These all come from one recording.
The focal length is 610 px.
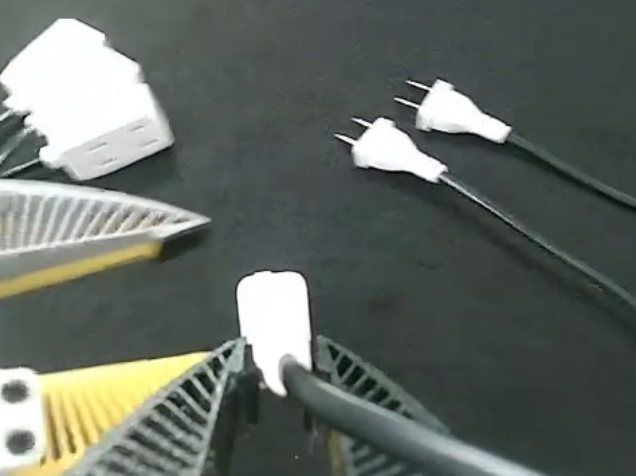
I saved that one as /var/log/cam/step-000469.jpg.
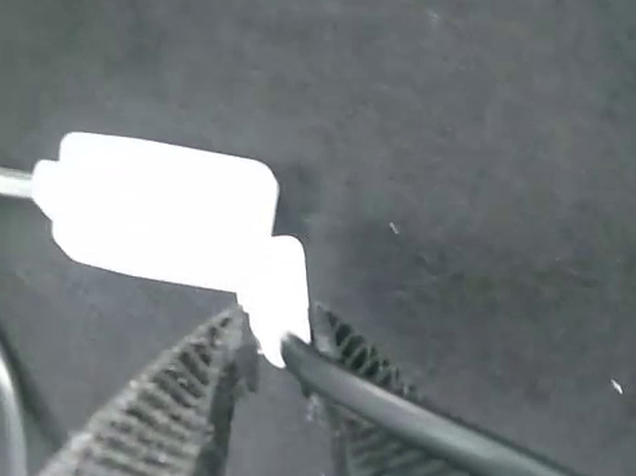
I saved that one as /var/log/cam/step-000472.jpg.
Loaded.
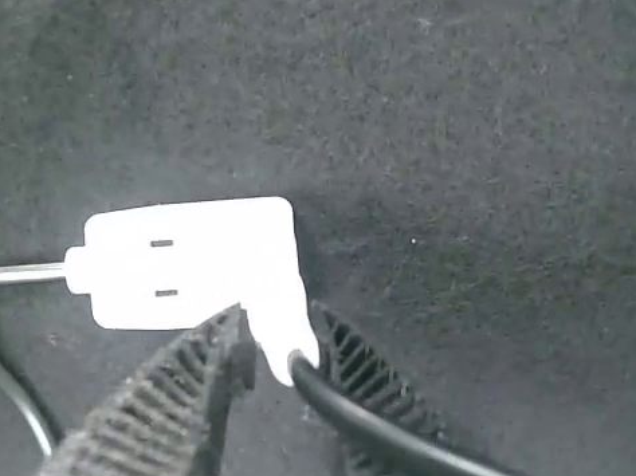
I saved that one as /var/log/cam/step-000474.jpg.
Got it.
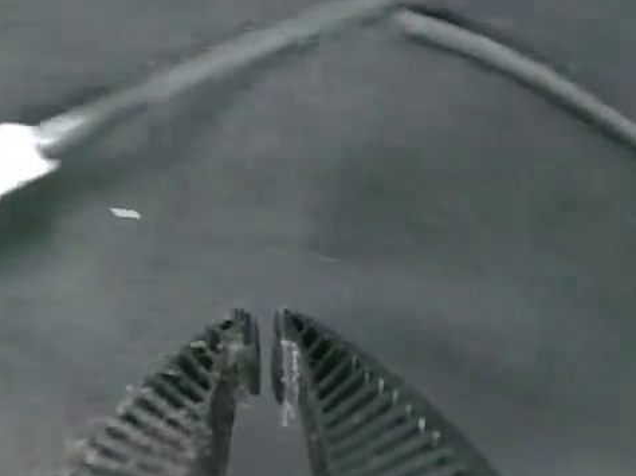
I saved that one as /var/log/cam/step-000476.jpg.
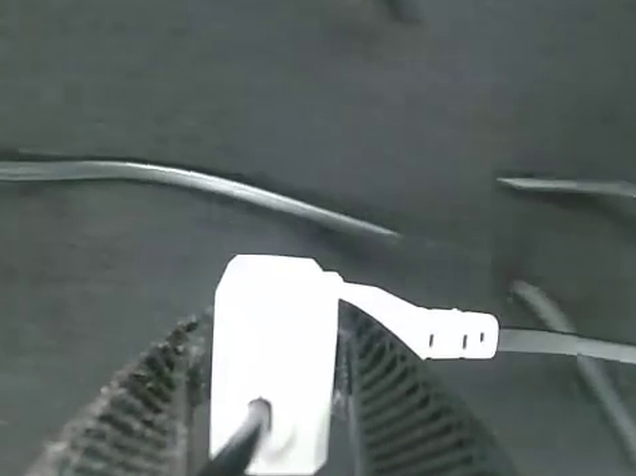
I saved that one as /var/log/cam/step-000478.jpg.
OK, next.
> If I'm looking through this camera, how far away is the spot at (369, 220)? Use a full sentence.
The camera's distance to the spot at (369, 220) comes out to 0.178 m.
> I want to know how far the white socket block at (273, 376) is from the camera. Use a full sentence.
The white socket block at (273, 376) sits 0.116 m from the camera.
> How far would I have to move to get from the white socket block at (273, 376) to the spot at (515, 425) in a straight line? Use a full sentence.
As the crow flies, the white socket block at (273, 376) to the spot at (515, 425) is 0.124 m.
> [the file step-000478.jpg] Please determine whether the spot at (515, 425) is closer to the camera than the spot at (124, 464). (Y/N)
N
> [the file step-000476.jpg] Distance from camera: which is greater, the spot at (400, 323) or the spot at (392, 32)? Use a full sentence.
Comparing the spot at (400, 323) with the spot at (392, 32), the object at greater depth is the spot at (400, 323).
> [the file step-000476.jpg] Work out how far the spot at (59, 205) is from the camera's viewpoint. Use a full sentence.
The camera's distance to the spot at (59, 205) comes out to 0.134 m.
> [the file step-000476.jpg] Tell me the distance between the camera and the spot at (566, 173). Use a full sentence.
From the lens, the spot at (566, 173) is about 0.135 m away.
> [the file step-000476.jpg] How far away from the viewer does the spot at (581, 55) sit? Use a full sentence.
The camera is separated from the spot at (581, 55) by 0.125 m.
